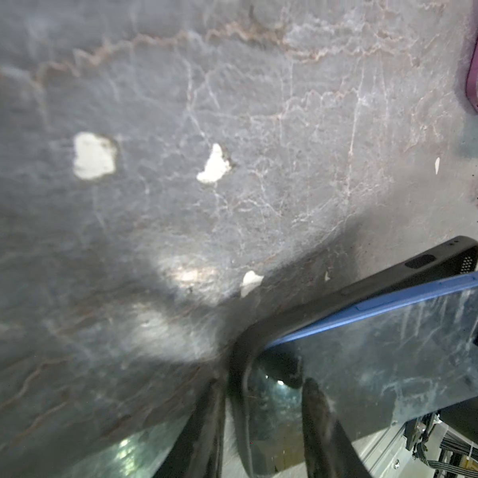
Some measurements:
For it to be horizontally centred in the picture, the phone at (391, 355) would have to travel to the left.
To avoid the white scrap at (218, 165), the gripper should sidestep right.
